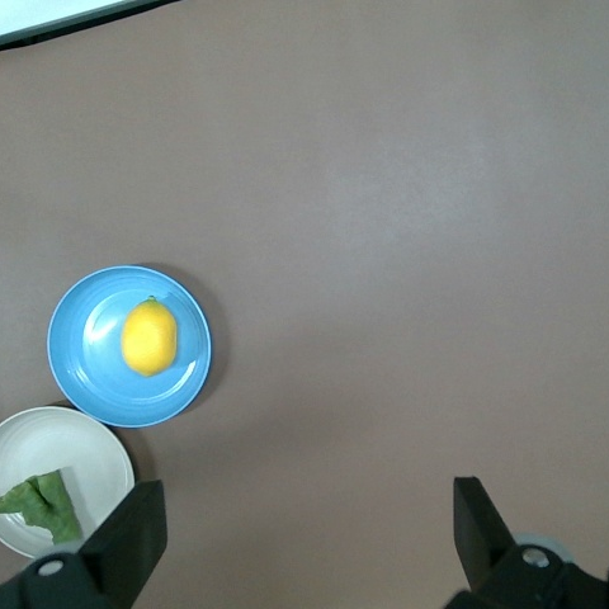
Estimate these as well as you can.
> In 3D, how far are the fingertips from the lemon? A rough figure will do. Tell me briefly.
About 0.44 m.
